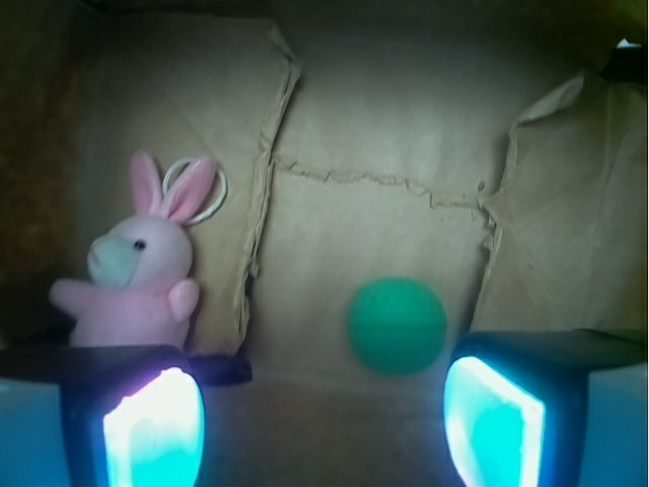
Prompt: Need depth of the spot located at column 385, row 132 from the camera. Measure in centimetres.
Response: about 14.7 cm

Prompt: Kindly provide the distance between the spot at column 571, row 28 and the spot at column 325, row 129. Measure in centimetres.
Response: about 11.6 cm

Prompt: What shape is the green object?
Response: It is round, like a ball.

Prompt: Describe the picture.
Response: A pink plush rabbit and a green ball lie on torn brown cardboard or paper, with two glowing gripper fingers at the bottom of the view.

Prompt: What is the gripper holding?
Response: The gripper isn't holding anything.

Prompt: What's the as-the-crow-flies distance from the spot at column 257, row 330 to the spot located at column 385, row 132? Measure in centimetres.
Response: about 10.6 cm

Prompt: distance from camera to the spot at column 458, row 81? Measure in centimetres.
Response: about 14.3 cm

